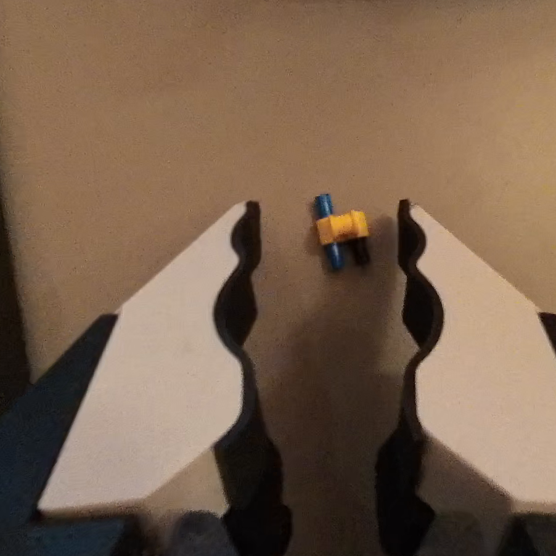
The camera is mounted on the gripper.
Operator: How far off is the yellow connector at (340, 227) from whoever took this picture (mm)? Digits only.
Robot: 146
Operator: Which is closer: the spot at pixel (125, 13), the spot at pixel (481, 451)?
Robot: spot at pixel (481, 451)
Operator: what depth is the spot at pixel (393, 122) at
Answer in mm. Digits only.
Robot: 158
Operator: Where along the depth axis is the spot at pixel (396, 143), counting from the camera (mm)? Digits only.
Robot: 157
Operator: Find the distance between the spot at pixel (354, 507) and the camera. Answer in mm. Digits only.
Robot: 152
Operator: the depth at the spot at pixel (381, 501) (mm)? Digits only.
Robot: 151
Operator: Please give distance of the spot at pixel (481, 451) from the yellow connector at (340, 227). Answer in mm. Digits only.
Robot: 89
